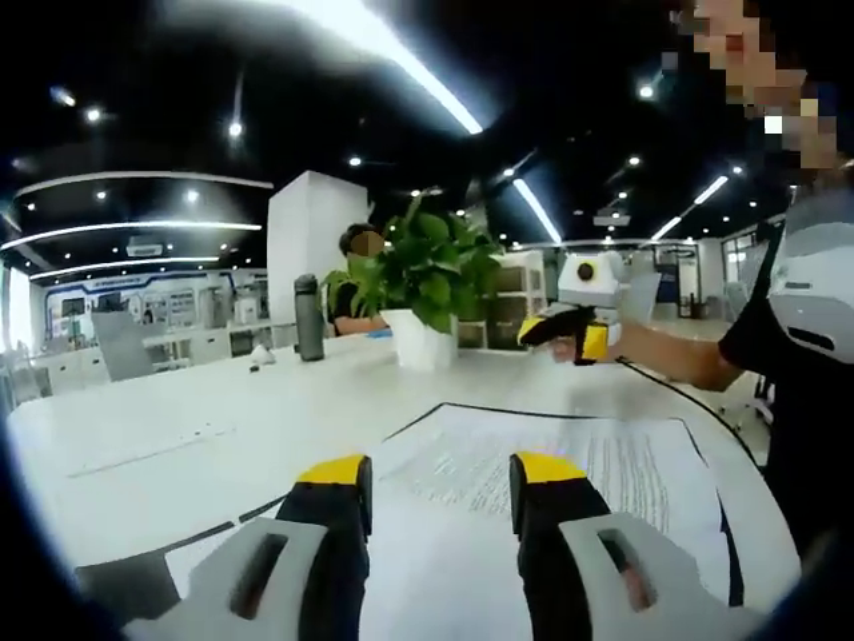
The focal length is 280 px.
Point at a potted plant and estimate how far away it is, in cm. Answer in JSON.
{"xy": [431, 279], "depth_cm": 47.9}
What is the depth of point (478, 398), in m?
0.390
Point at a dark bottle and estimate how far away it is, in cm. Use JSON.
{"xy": [307, 299], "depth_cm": 69.3}
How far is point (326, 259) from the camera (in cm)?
312.6
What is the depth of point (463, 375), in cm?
51.0
